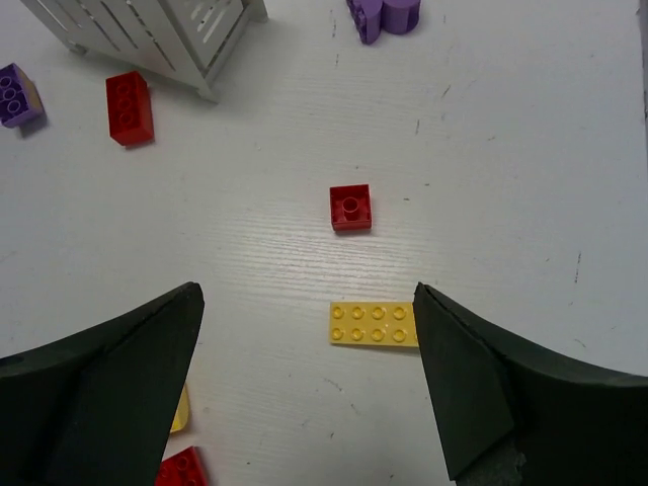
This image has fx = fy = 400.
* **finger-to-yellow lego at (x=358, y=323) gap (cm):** 16
